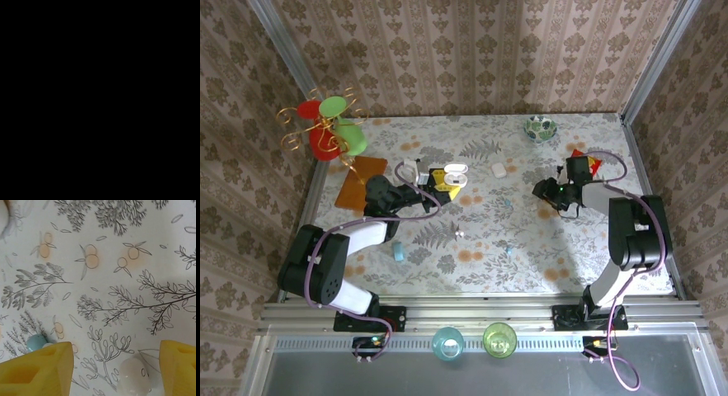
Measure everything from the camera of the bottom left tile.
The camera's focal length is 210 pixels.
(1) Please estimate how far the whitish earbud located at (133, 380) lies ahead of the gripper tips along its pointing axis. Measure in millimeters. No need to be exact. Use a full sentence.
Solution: For the fingertips to be even with the whitish earbud located at (133, 380), the arm must advance 9 mm.
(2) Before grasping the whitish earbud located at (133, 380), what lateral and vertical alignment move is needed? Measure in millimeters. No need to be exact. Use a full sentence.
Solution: Lining the jaws up with the whitish earbud located at (133, 380) requires a translation of 10 mm right and 31 mm down.
